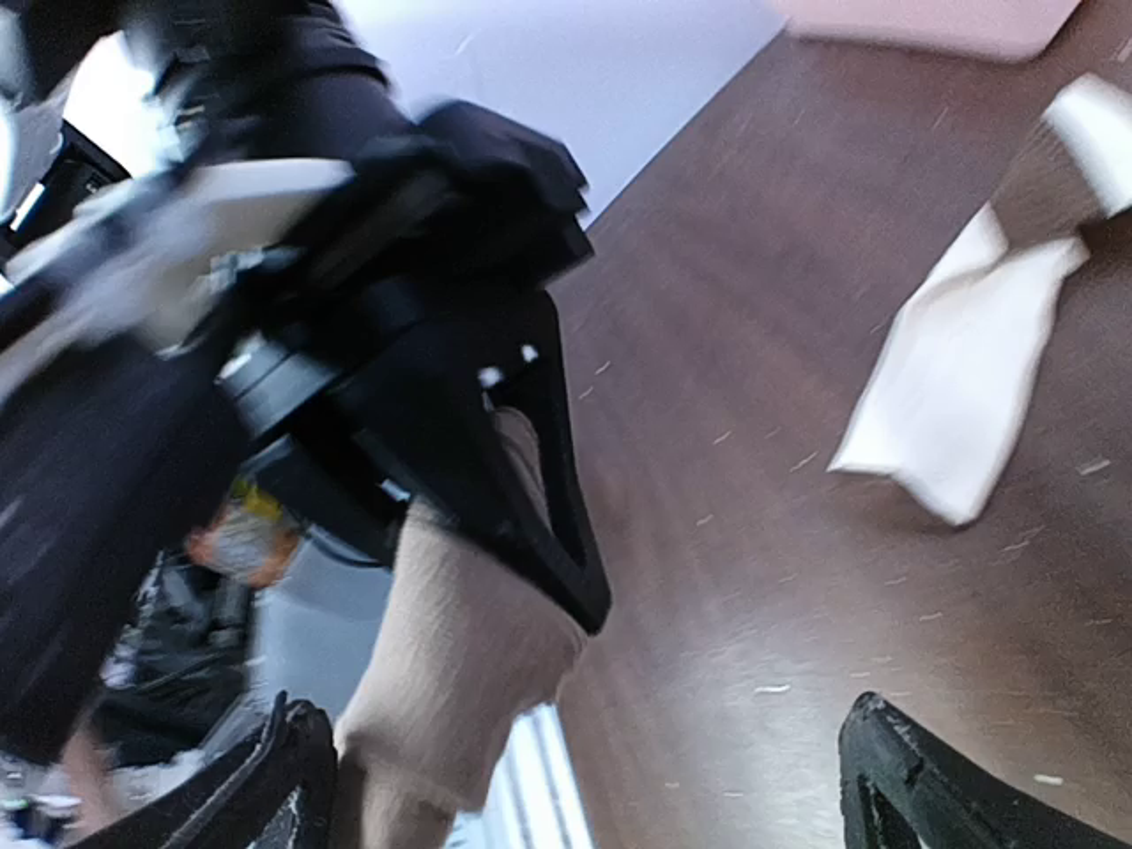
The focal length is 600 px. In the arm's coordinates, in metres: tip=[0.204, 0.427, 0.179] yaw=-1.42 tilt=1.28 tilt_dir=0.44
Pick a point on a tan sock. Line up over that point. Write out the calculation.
Tan sock: pixel (473, 650)
Going straight down, the gripper lands at: (888, 775)
Offset right in the picture ≈ -0.014 m
Offset up in the picture ≈ 0.017 m
Picture right, in the arm's axes = (cos(yaw), sin(yaw)) = (cos(-1.42), sin(-1.42)) = (0.150, -0.989)
Picture up, in the arm's axes = (-sin(yaw), cos(yaw)) = (0.989, 0.150)
Move = offset right × picture right + offset up × picture up = -0.014 × (0.150, -0.989) + 0.017 × (0.989, 0.150) = (0.015, 0.016) m
Target = tip + move = (0.204, 0.427) + (0.015, 0.016) = (0.219, 0.443) m
Distance to move = √(0.015² + 0.016²) = 0.022 m
Already lined up (within 0.02 m)? 0.022 ≥ 0.02, so no
